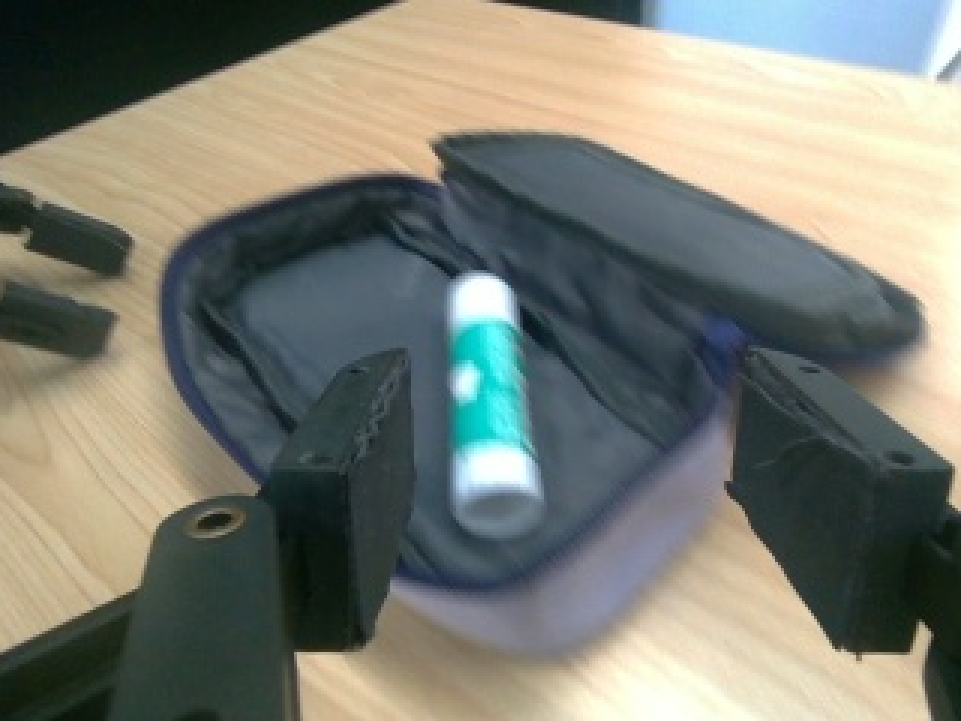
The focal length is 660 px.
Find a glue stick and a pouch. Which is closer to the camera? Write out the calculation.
Glue stick: pixel (491, 401), depth ≈ 20.2 cm
Pouch: pixel (292, 316), depth ≈ 26.9 cm
Depths: 20.2 < 26.9
Closer: glue stick
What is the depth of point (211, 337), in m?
0.255
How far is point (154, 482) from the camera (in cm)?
22.8
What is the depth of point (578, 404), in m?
0.231
